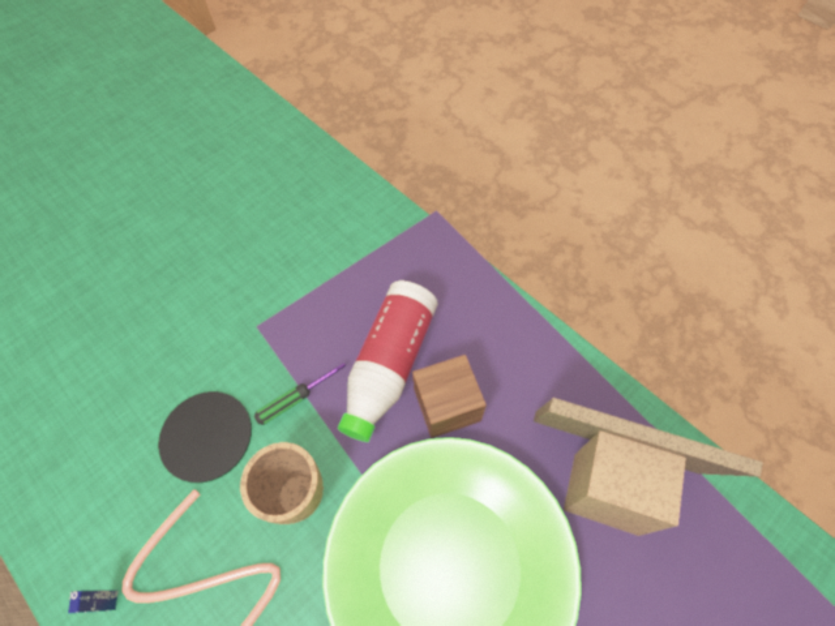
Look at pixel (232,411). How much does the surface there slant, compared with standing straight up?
90°.
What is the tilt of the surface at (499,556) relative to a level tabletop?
0°.
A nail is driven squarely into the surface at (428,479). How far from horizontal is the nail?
67°.
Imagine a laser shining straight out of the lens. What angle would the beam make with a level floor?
63°.
